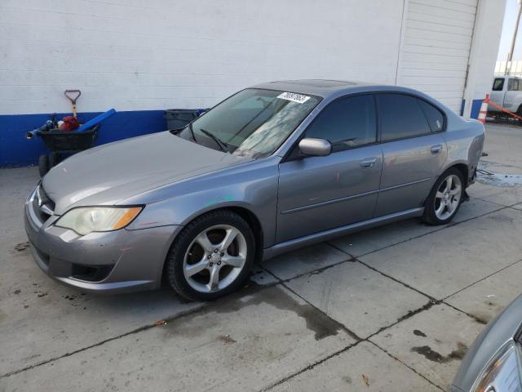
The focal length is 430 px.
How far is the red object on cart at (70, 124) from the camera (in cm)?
613.3
